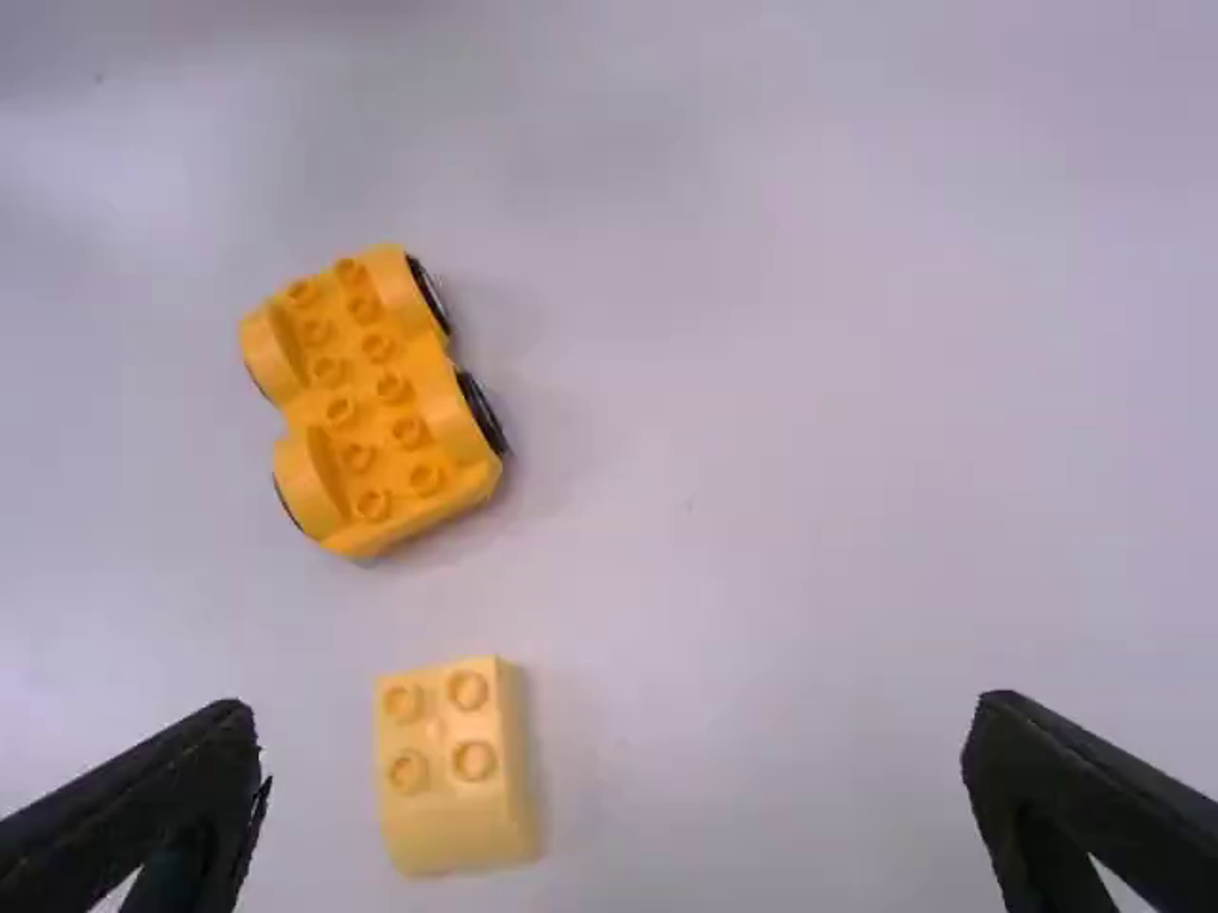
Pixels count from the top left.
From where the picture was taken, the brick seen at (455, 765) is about 16.8 cm away.
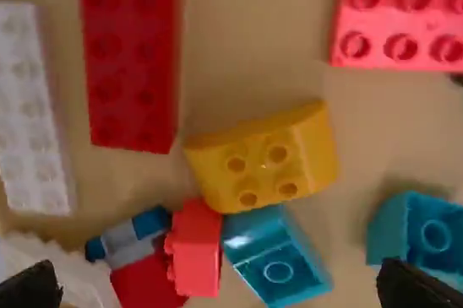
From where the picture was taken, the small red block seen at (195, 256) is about 14.4 cm away.
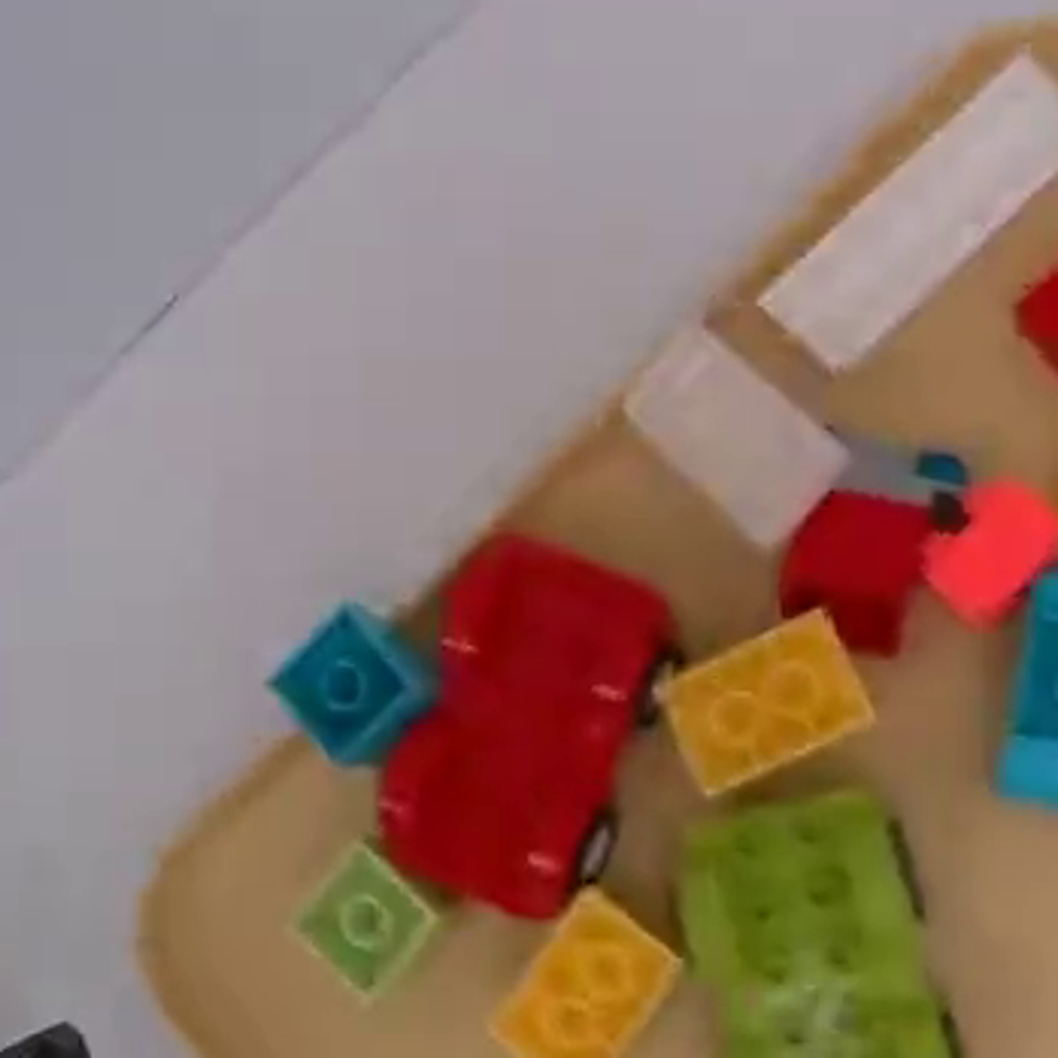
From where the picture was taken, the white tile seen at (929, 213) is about 32.3 cm away.
